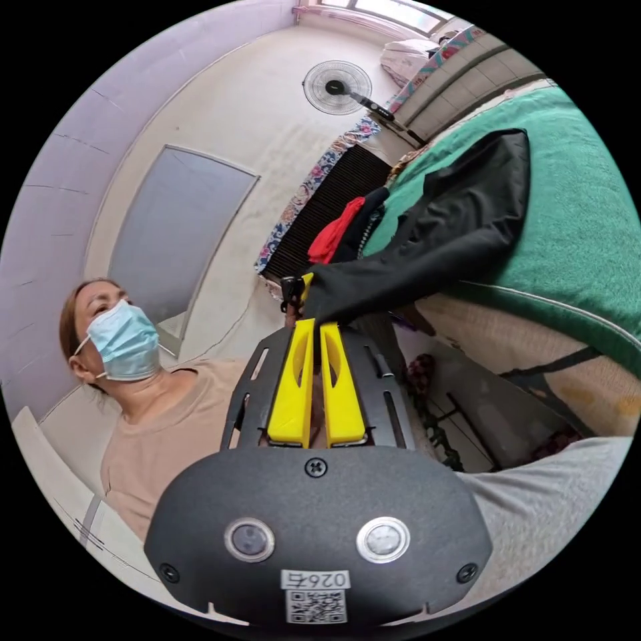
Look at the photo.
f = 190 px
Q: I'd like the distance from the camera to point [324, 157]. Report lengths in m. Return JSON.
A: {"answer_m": 1.110}
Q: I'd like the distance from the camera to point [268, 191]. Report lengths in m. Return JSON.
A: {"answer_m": 1.258}
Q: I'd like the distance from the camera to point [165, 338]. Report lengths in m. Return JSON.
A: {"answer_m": 1.476}
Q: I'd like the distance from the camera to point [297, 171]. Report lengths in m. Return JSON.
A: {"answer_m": 1.228}
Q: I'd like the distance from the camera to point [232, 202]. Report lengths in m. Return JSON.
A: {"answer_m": 1.243}
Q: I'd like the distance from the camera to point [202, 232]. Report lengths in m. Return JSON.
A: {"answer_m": 1.276}
